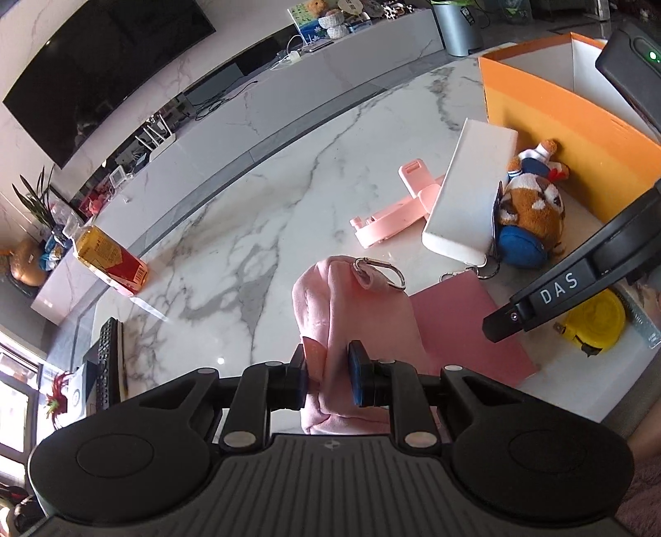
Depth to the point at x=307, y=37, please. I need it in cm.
The camera sees the point at x=307, y=37 at a depth of 138.7 centimetres.

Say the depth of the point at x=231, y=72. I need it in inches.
The point at x=231, y=72 has a depth from the camera of 60.3 inches.

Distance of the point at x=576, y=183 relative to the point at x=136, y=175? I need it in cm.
Going straight from the point at x=136, y=175 to the point at x=576, y=183 covers 195.3 centimetres.

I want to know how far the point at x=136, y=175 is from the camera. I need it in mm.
The distance from the camera to the point at x=136, y=175 is 1498 millimetres.

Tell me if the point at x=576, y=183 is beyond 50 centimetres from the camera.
no

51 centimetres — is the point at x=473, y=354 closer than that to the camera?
yes

